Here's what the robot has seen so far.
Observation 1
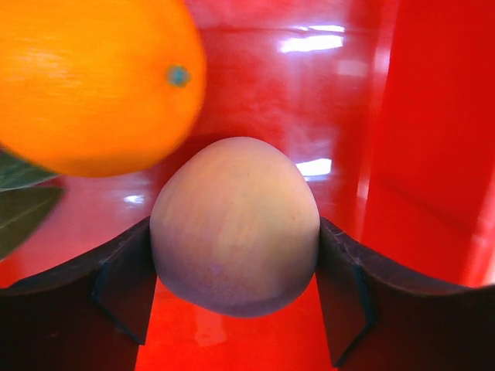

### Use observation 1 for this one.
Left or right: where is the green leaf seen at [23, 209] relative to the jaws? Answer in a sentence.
Aligning the TCP with the green leaf seen at [23, 209] requires a shift to the left.

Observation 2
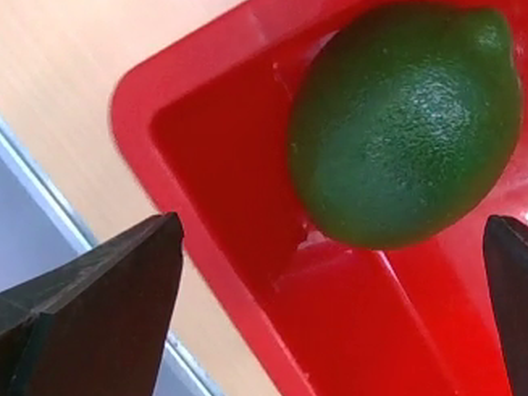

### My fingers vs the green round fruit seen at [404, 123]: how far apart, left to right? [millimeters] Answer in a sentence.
The side offset from the fingertips to the green round fruit seen at [404, 123] works out to 19 millimetres right.

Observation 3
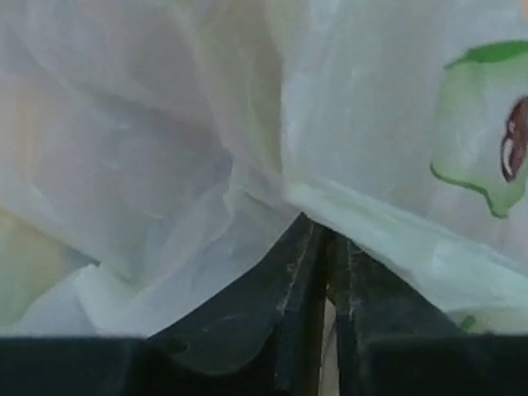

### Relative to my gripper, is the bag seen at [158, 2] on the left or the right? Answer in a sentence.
Relative to the gripper, the bag seen at [158, 2] is on the left.

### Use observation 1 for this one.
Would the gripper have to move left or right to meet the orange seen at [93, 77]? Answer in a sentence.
With respect to the fingers, the orange seen at [93, 77] is located on the left.

